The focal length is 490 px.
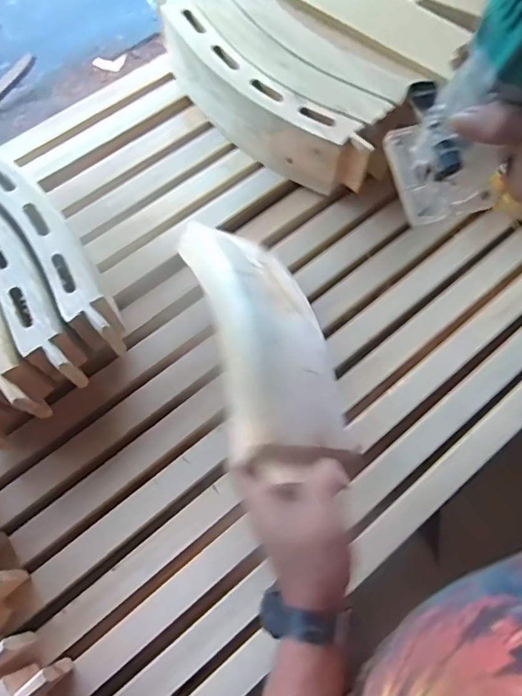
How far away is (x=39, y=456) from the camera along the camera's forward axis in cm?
55.1

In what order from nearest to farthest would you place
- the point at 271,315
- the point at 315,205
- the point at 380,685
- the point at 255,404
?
1. the point at 380,685
2. the point at 255,404
3. the point at 271,315
4. the point at 315,205

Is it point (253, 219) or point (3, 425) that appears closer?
point (3, 425)

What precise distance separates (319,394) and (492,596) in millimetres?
188

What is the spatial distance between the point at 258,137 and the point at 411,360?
1.109 feet

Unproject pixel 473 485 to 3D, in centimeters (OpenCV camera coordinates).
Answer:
(27.2, 17.7, 61.4)

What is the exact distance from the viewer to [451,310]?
23.98 inches

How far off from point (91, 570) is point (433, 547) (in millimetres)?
400

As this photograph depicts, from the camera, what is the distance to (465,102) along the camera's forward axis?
33.8 cm

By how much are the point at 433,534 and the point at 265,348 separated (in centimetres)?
37.2

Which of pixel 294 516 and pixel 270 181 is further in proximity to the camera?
pixel 270 181

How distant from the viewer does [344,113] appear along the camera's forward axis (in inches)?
22.78

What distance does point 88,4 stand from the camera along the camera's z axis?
2.147m

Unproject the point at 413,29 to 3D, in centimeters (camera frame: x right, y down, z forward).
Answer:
(22.3, -46.1, 72.3)

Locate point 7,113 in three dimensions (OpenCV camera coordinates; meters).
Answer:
(-0.936, -0.867, 1.903)

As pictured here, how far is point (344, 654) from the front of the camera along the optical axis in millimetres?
331

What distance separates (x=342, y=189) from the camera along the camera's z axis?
0.640 meters

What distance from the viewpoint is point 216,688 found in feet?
1.789

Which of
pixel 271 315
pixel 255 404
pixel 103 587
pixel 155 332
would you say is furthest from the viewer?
pixel 155 332

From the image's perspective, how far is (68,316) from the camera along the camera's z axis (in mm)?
485

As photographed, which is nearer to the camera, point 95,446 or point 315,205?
point 95,446

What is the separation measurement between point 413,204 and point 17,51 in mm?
2167

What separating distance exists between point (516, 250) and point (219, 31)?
1.475ft
